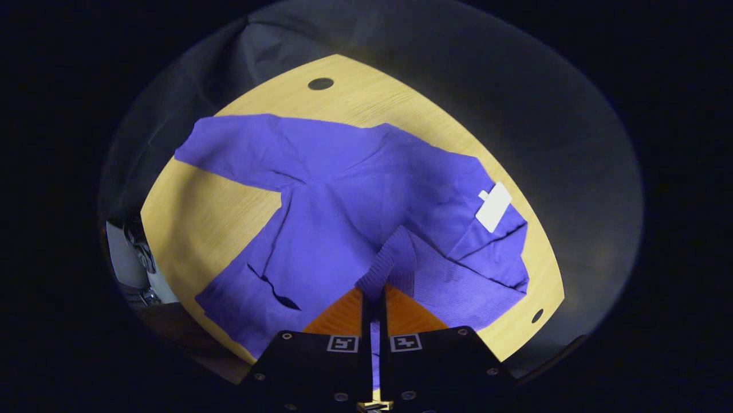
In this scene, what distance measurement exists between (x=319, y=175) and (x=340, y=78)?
0.262 metres

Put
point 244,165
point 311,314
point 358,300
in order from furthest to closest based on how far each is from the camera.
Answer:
point 244,165
point 311,314
point 358,300

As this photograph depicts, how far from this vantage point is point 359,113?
0.944ft

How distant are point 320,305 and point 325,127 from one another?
0.323 metres

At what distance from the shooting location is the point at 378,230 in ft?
0.849

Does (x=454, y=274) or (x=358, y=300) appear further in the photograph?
(x=454, y=274)

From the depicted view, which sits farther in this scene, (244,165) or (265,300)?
(244,165)

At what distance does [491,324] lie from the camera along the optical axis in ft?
0.751

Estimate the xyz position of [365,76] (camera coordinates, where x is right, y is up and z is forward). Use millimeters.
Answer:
(-6, 330, 295)

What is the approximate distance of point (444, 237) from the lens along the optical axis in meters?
0.257

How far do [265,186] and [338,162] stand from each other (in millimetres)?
128

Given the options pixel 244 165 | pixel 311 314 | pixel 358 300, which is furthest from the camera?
pixel 244 165

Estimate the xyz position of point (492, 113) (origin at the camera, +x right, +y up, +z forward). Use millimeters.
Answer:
(195, 173, 198)

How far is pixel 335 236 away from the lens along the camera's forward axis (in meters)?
0.249

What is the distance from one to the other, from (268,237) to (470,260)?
313 millimetres

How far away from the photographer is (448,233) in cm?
25.8

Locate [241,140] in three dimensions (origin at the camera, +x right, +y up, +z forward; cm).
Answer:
(-24.6, 15.5, 27.0)

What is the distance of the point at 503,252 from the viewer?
0.823 feet

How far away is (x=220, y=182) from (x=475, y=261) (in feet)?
1.552

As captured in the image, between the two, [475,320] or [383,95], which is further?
[383,95]

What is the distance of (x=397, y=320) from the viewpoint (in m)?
0.085

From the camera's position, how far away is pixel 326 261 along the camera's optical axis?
24.2 centimetres

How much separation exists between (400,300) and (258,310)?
10.03 inches
